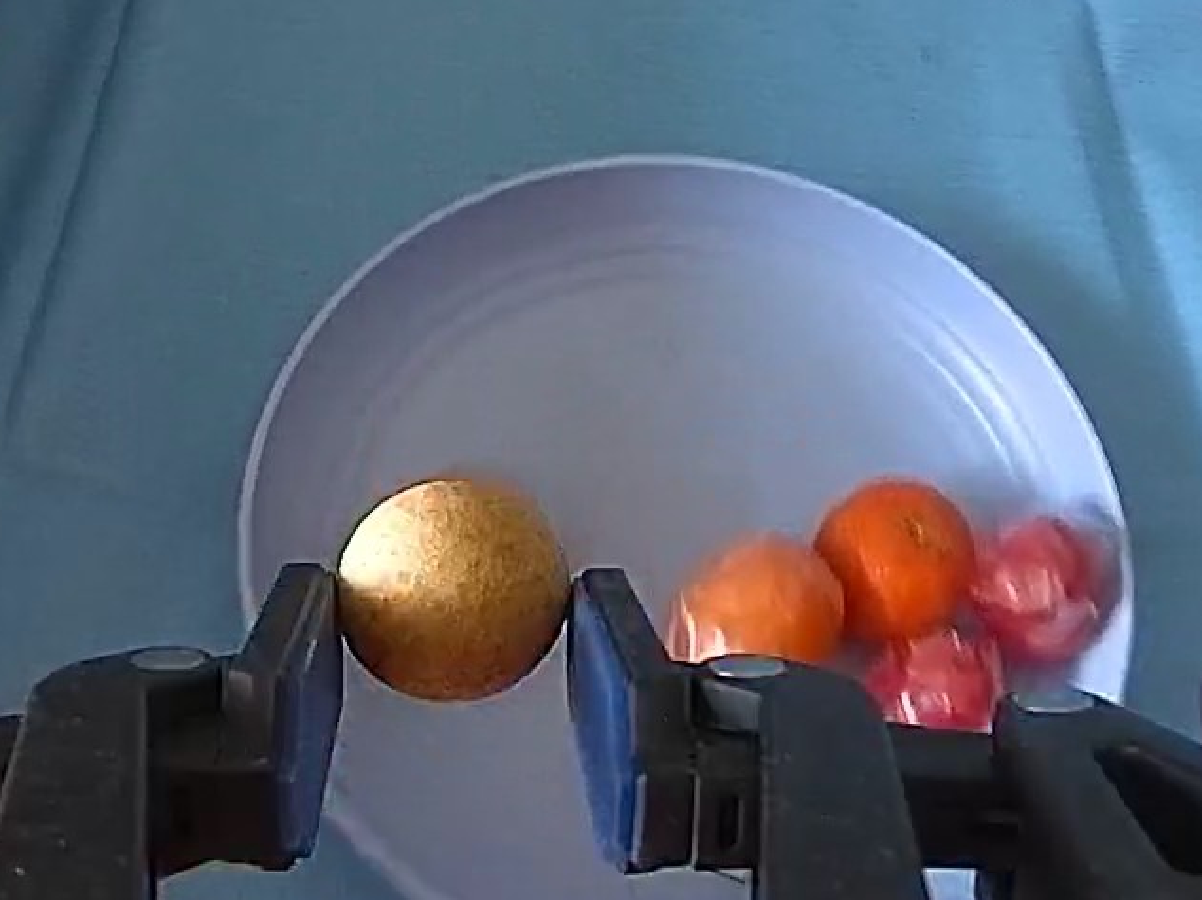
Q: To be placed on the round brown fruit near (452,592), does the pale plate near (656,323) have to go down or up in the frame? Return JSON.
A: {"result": "down"}
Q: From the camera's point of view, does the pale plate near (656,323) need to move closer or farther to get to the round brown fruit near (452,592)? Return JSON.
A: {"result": "closer"}
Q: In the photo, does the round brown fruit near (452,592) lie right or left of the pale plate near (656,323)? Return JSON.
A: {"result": "left"}
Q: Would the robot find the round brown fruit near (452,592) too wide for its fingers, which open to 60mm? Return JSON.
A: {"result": false}
